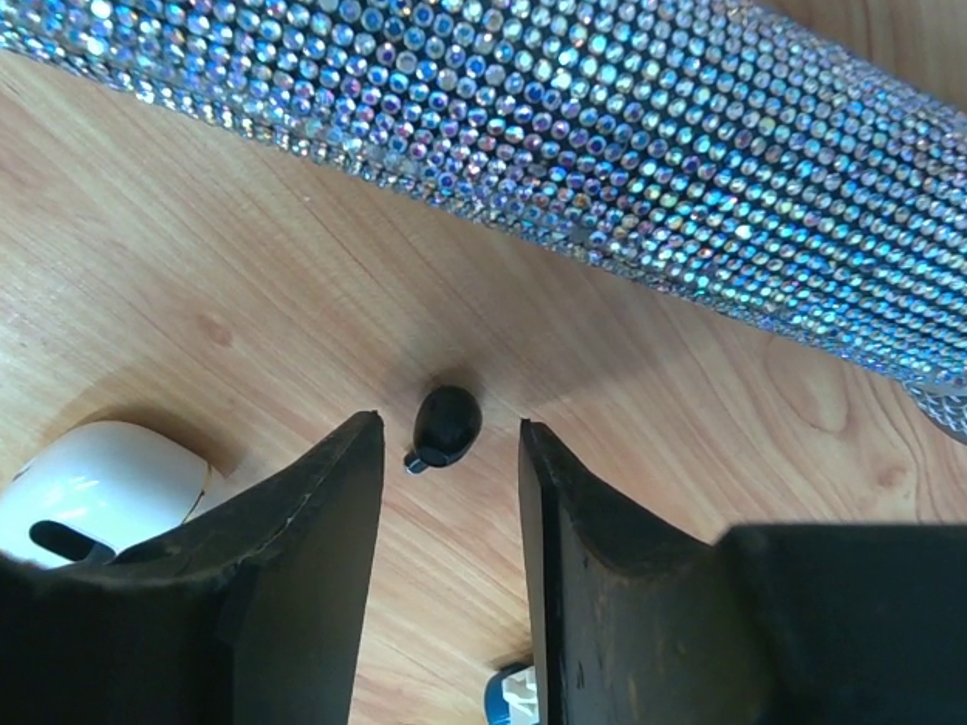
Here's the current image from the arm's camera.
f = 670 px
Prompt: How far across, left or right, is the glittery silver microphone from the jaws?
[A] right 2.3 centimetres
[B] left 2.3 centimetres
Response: [A] right 2.3 centimetres

